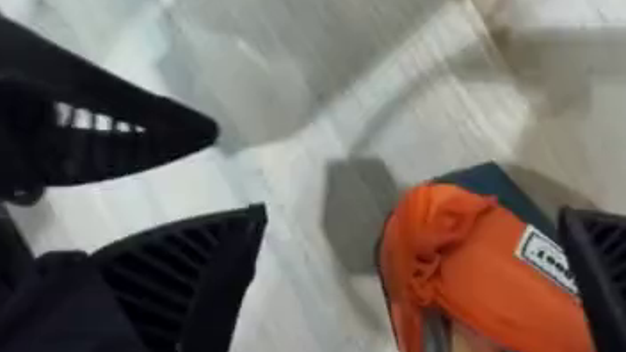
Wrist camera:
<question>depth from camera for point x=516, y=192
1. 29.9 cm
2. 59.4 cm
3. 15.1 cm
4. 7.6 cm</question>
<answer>1</answer>
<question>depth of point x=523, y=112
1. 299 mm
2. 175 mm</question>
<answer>1</answer>
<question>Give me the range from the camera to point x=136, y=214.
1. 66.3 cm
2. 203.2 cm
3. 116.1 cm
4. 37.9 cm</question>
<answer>4</answer>
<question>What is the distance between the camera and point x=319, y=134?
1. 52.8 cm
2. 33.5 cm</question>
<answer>2</answer>
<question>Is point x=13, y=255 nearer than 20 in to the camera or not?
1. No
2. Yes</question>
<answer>2</answer>
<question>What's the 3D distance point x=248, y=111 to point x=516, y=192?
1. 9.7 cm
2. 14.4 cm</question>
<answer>2</answer>
